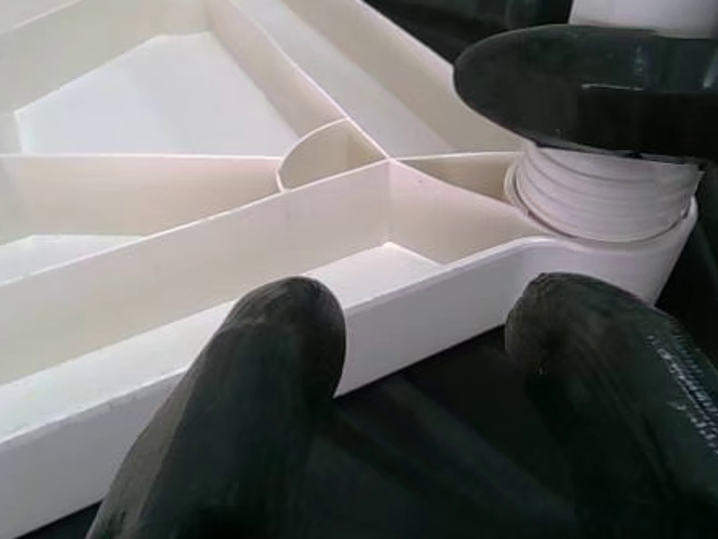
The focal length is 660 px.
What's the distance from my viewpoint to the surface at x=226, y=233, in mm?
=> Depth: 126 mm.
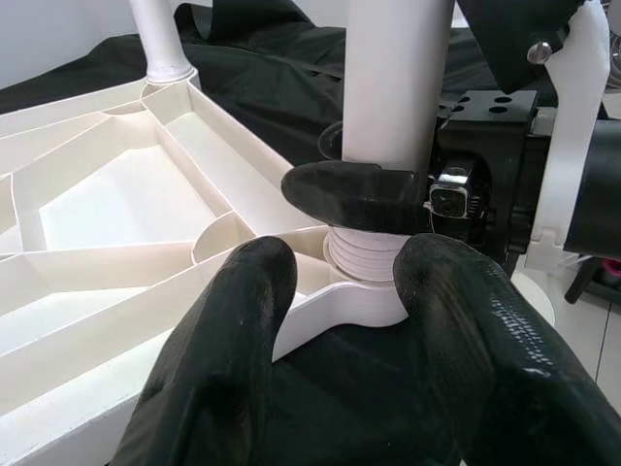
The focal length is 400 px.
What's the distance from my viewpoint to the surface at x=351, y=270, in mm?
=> Depth: 148 mm.
